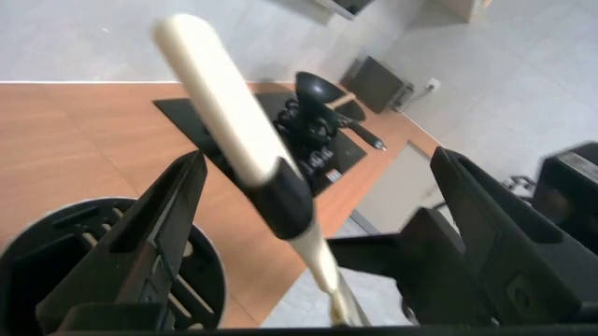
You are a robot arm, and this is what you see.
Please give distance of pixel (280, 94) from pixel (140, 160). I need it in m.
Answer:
0.75
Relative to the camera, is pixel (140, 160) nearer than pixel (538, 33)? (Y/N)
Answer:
Y
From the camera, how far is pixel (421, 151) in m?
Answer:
1.73
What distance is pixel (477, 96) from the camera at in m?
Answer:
1.92
